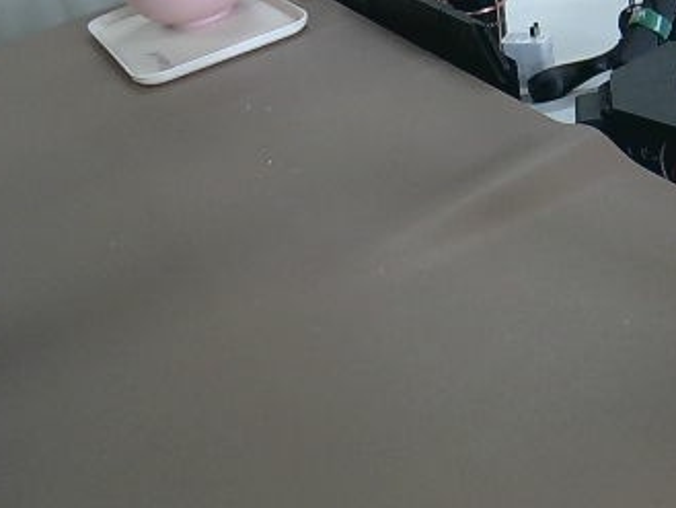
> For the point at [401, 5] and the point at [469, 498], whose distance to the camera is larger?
point at [401, 5]
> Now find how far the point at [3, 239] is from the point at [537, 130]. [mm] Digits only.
466
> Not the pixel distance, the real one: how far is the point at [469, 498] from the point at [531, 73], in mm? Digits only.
690
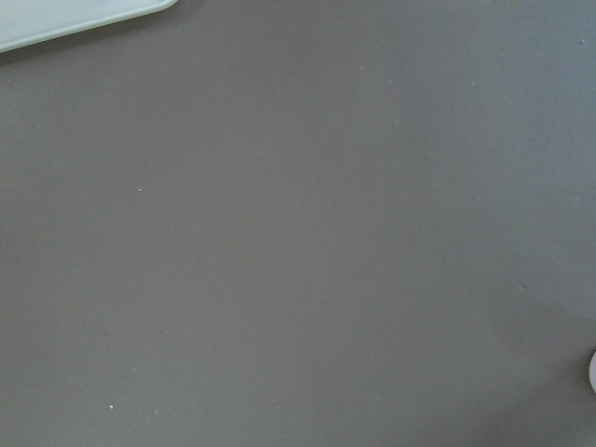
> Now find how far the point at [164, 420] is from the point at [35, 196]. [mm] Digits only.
215
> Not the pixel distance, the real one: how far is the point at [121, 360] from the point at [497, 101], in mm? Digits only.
383
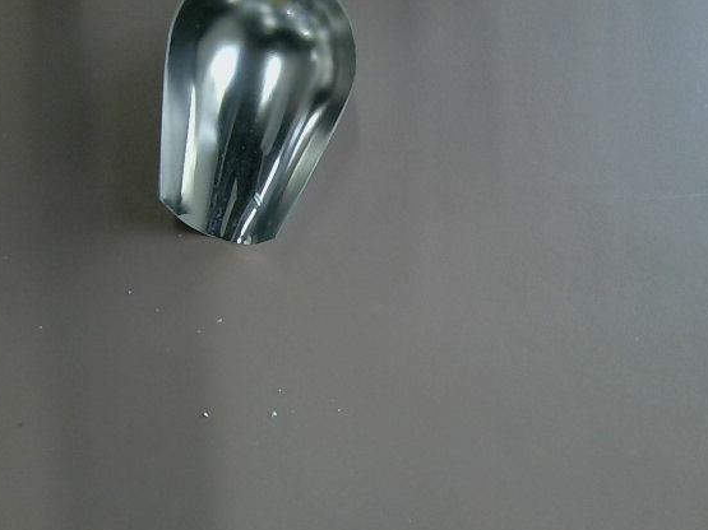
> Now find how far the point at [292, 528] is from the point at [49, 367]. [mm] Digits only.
170
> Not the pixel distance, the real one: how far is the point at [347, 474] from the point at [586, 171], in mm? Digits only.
230
